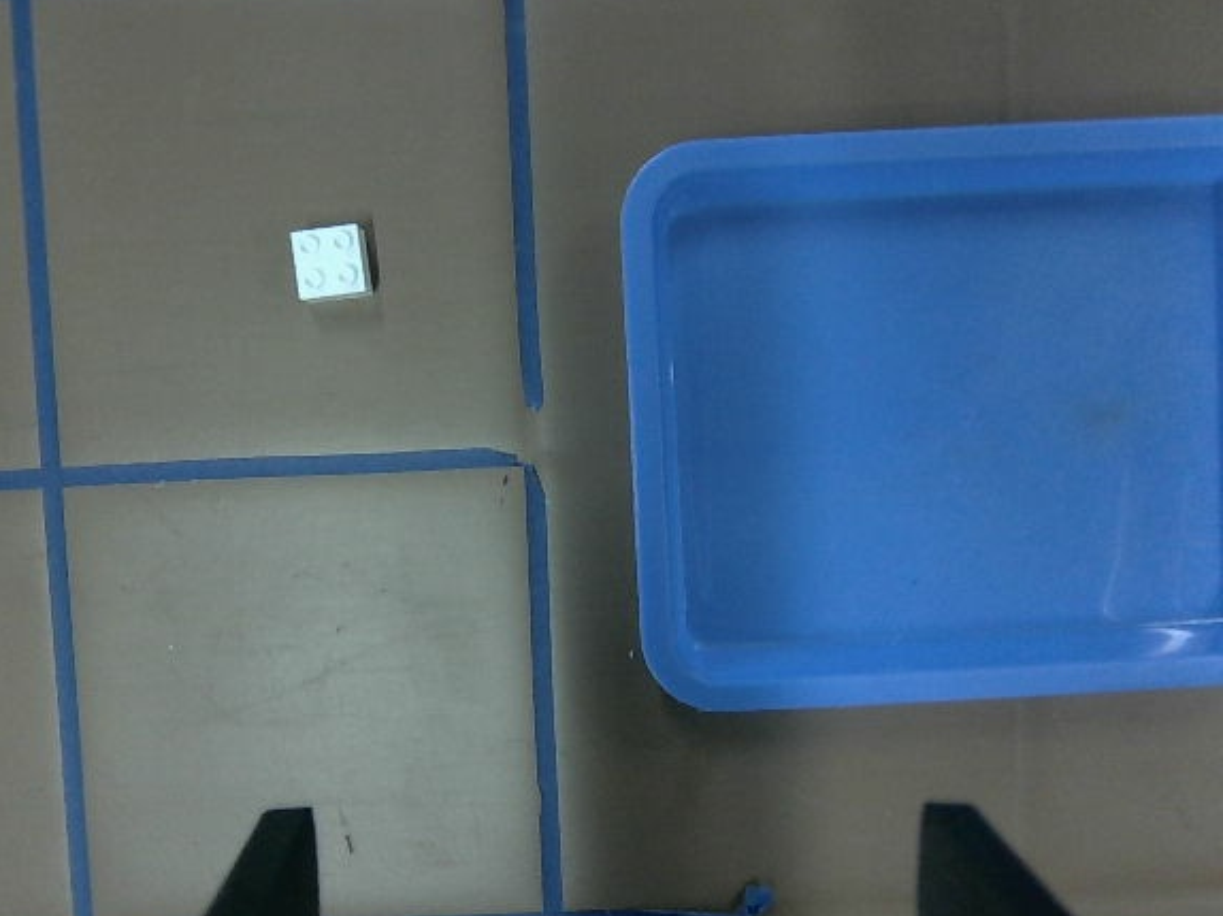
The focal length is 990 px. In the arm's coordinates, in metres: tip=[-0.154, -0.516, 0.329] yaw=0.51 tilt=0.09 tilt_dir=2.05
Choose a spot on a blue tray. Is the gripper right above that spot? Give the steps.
Blue tray: at (921, 352)
Where the gripper would land: (576, 564)
Offset right in the picture ≈ 0.171 m
Offset up in the picture ≈ 0.100 m
Picture right, in the arm's axes = (cos(yaw), sin(yaw)) = (cos(0.51), sin(0.51)) = (0.873, 0.488)
Picture up, in the arm's axes = (-sin(yaw), cos(yaw)) = (-0.488, 0.873)
Move = offset right * picture right + offset up * picture up = 0.171 * (0.873, 0.488) + 0.100 * (-0.488, 0.873) = (0.100, 0.171) m
Goal = tip + move = (-0.154, -0.516) + (0.100, 0.171) = (-0.054, -0.345) m
Distance to move = sqrt(0.100^2 + 0.171^2) = 0.198 m
Lined up (within 0.02 m)? 0.198 >= 0.02, so no
